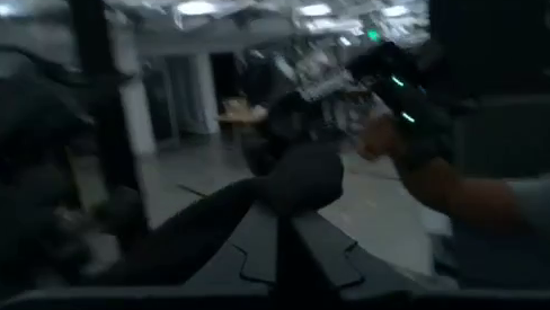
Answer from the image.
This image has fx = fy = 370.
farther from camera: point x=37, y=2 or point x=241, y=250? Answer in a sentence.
In terms of distance to the camera, between point x=37, y=2 and point x=241, y=250 the larger belongs to point x=37, y=2.
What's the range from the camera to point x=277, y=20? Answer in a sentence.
The distance from the camera to point x=277, y=20 is 159.4 in.
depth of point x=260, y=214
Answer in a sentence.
Point x=260, y=214 is at a depth of 3.6 in.
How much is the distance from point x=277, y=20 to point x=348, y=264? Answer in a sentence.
Between point x=277, y=20 and point x=348, y=264, the distance is 167.6 in.
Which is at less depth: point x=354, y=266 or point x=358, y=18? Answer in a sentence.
In the depth comparison of point x=354, y=266 and point x=358, y=18, the closer one is point x=354, y=266.
